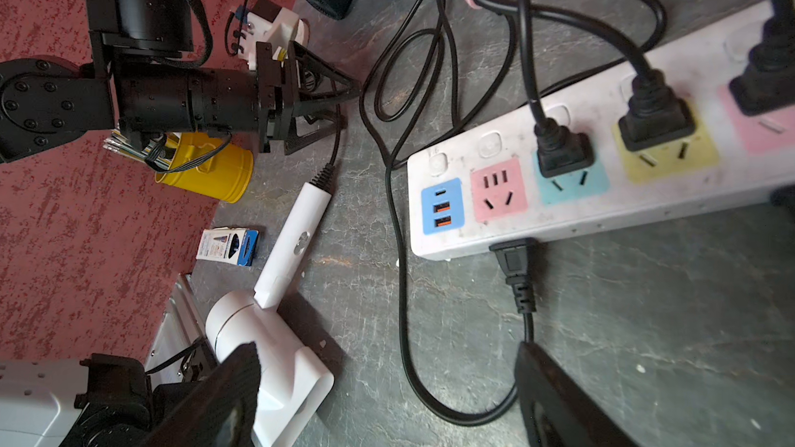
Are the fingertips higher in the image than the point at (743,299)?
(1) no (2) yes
1
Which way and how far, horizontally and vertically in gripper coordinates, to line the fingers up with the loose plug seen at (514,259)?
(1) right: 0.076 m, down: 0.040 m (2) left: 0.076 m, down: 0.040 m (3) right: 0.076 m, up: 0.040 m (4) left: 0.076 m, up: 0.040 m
1
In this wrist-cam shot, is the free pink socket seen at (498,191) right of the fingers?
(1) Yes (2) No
1
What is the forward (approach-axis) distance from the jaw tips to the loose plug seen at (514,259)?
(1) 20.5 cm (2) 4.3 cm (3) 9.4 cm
3
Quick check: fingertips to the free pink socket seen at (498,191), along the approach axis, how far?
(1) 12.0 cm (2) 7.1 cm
1
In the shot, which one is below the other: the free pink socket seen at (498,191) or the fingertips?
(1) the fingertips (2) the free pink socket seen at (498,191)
1
